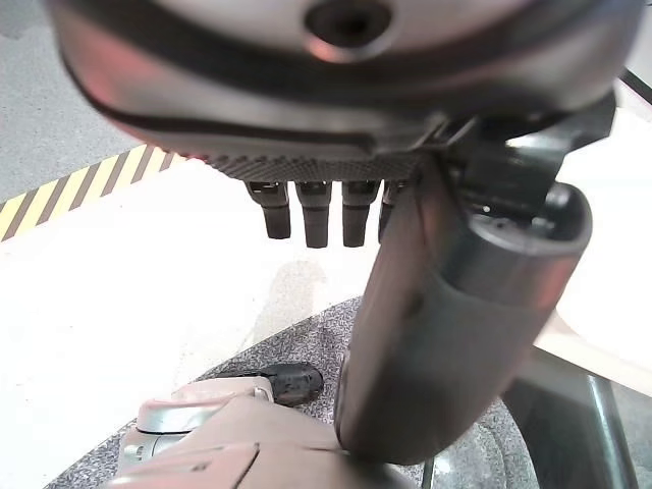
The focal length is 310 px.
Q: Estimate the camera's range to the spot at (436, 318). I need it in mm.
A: Approx. 60 millimeters.
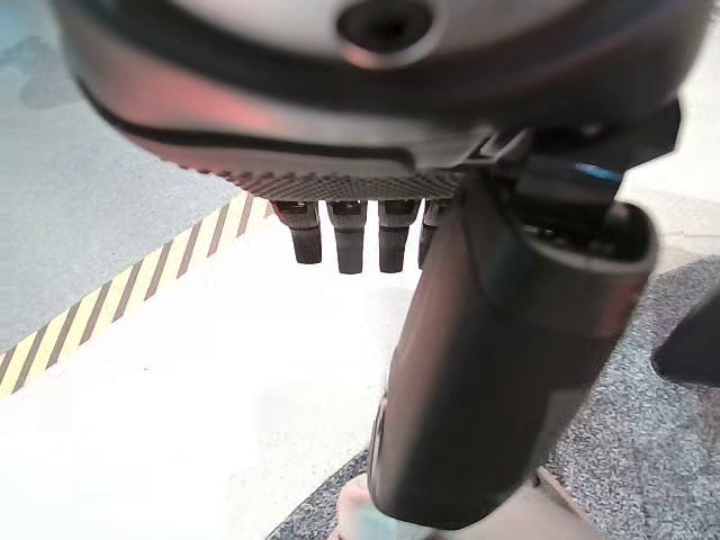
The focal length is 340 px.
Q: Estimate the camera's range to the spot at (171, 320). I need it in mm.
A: Approx. 579 millimeters.
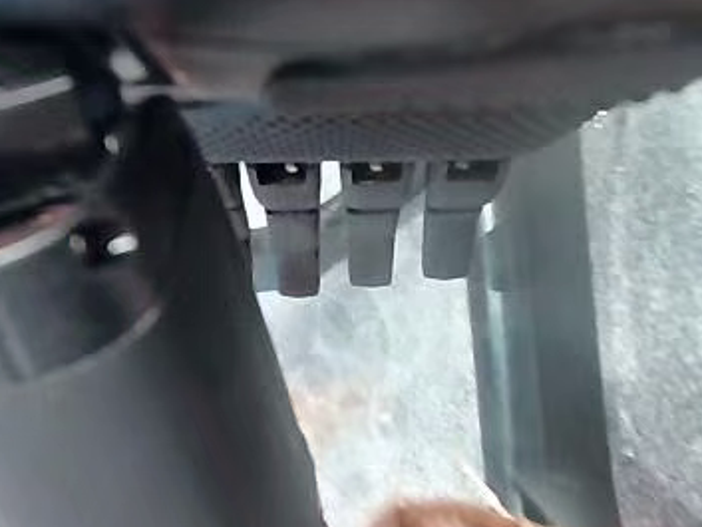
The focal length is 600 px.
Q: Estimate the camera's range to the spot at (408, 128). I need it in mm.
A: Approx. 80 millimeters.
